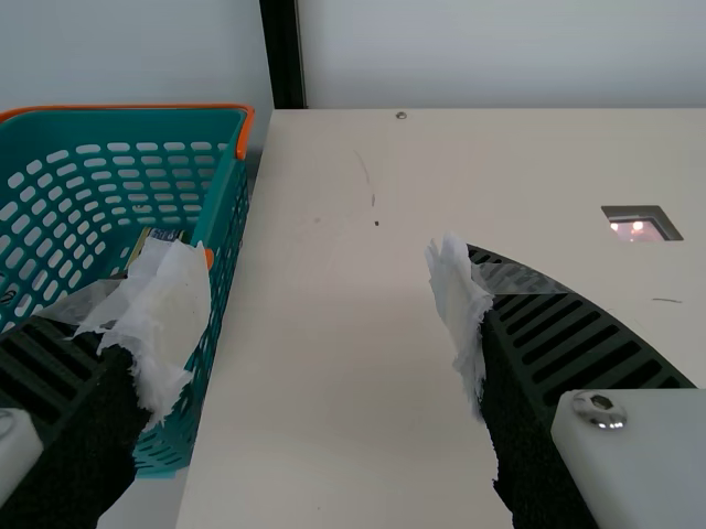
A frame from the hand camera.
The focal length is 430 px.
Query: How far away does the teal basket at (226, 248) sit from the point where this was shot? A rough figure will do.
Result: 0.35 metres, roughly.
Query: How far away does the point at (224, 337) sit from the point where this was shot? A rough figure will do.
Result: 0.32 metres, roughly.
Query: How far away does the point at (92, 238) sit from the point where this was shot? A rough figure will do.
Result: 0.52 metres, roughly.
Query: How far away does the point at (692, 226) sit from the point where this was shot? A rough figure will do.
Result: 0.40 metres, roughly.
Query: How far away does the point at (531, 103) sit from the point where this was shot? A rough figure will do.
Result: 0.56 metres, roughly.
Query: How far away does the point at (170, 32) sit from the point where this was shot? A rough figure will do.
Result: 0.50 metres, roughly.
